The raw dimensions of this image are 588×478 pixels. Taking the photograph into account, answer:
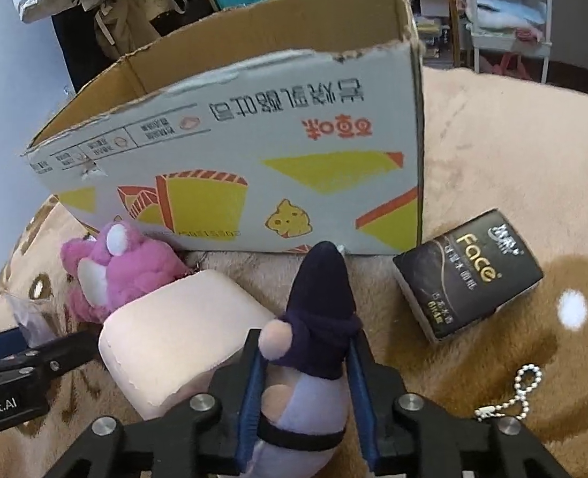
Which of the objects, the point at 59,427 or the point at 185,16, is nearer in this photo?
the point at 59,427

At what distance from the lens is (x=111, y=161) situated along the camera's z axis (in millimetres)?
149

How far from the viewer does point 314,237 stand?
170mm

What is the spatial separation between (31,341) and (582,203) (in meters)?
0.347

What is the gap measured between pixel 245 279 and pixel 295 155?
94 millimetres

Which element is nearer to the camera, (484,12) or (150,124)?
(150,124)

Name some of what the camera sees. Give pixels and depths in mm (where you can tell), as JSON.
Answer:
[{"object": "hooded gnome plush", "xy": [308, 356], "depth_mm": 102}, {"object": "bead chain", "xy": [517, 393]}]

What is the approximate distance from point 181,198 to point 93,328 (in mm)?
139

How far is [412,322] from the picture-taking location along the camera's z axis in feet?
0.492

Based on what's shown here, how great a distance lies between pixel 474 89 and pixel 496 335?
23.1cm

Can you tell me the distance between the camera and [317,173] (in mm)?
133

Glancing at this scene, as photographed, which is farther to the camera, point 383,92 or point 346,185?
point 346,185

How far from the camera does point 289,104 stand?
0.107 m

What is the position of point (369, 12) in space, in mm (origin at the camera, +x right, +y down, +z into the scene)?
(49, -153, 180)

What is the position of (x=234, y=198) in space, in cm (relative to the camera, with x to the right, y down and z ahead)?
(-2.9, -2.0, 15.6)

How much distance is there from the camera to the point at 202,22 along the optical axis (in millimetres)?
211

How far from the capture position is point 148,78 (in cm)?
26.0

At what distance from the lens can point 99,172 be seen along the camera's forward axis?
160mm
